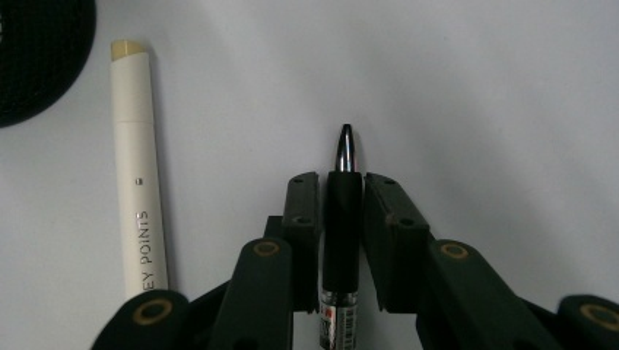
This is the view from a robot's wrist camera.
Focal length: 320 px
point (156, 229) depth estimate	0.107m.
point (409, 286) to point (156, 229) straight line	0.083m.
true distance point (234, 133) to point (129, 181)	0.038m.
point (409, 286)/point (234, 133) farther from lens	Point (234, 133).
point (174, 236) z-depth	0.113m.
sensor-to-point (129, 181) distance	0.103m.
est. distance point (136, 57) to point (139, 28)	0.018m.
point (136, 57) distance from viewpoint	0.107m.
